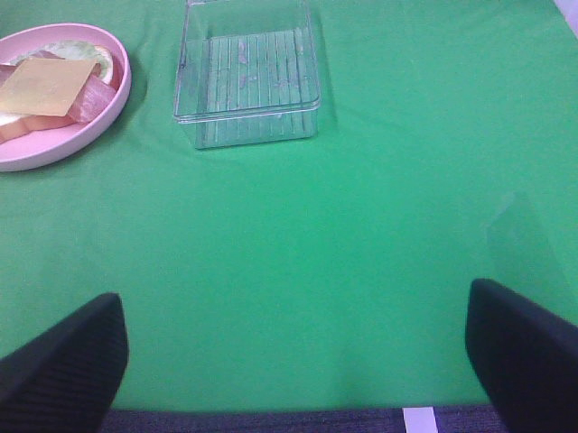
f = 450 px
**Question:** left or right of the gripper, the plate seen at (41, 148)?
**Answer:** left

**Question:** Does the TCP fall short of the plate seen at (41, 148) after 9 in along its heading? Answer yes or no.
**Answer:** yes

